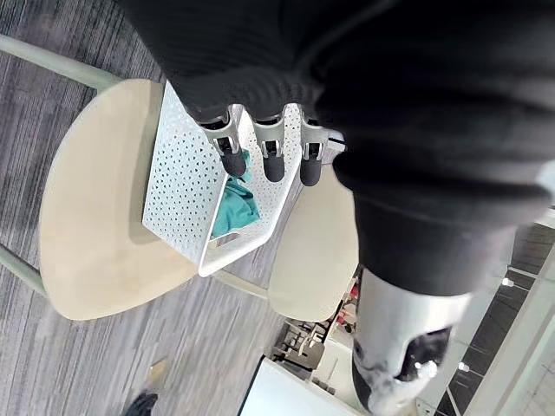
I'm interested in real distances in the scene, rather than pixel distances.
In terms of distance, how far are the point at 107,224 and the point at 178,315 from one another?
1214mm

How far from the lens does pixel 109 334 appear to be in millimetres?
1032

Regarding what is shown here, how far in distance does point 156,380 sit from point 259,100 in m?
1.801

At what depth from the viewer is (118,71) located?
0.705 metres

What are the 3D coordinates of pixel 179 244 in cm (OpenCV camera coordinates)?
(-14.4, 4.0, 35.9)

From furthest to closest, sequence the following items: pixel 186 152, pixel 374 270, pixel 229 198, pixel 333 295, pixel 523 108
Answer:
pixel 333 295, pixel 229 198, pixel 186 152, pixel 374 270, pixel 523 108

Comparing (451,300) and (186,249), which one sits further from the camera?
(186,249)

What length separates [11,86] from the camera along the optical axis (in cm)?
53.2

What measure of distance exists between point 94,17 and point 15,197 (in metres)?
0.464

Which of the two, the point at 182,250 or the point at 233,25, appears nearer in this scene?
the point at 233,25

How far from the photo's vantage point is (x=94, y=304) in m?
0.398

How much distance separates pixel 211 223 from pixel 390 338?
281 millimetres

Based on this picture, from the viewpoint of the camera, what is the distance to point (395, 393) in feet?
0.243

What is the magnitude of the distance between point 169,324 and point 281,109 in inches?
60.71

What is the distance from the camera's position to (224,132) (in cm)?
12.7

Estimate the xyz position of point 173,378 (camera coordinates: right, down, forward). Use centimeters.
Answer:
(-67.7, 99.7, 160.5)

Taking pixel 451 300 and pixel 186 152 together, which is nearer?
pixel 451 300

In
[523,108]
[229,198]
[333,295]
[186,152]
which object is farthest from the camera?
[333,295]

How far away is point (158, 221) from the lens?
370 millimetres

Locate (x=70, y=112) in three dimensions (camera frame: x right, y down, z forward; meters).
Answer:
(-0.527, -0.255, 0.644)

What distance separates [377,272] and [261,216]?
479 mm

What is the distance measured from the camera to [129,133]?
343 mm

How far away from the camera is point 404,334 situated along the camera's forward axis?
0.068 m
